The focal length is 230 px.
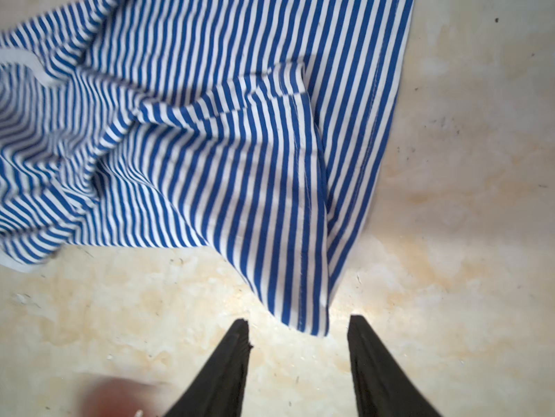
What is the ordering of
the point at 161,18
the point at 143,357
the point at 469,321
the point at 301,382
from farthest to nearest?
1. the point at 143,357
2. the point at 161,18
3. the point at 301,382
4. the point at 469,321

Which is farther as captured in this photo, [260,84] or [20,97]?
[20,97]

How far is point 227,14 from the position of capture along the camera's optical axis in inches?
7.78

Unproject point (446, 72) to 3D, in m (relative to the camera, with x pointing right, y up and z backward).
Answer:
(0.120, 0.090, -0.156)

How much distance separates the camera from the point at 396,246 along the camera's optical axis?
0.552 feet

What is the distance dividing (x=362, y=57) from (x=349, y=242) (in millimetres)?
131

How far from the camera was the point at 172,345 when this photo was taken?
227 mm

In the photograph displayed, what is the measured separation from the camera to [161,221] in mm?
220

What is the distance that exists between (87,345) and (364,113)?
0.339m

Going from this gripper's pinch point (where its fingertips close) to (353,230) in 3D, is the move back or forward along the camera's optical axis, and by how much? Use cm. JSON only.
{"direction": "forward", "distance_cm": 8.0}

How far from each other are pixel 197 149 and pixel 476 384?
0.266m

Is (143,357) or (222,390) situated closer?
(222,390)

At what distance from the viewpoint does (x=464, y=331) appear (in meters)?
0.157

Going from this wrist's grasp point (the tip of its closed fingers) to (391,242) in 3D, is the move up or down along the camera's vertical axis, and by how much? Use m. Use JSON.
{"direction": "up", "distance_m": 0.026}

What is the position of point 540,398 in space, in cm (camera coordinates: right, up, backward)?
(17.8, -12.0, -14.5)

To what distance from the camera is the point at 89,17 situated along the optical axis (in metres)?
0.222

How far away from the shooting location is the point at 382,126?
16.8cm

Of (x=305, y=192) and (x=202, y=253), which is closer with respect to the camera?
(x=305, y=192)

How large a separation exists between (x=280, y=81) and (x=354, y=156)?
0.076 meters

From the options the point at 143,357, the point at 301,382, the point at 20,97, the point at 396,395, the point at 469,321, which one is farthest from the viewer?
the point at 20,97

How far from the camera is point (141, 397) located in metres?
0.239

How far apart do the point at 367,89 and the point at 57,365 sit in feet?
1.307

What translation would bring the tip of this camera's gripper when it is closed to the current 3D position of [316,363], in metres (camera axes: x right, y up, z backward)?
(0.024, -0.067, -0.093)

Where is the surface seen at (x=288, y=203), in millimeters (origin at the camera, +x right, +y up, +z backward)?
(9, 4, -180)

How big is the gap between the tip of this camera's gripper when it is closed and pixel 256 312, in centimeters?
11.4

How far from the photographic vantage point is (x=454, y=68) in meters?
0.154

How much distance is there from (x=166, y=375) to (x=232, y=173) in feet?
0.623
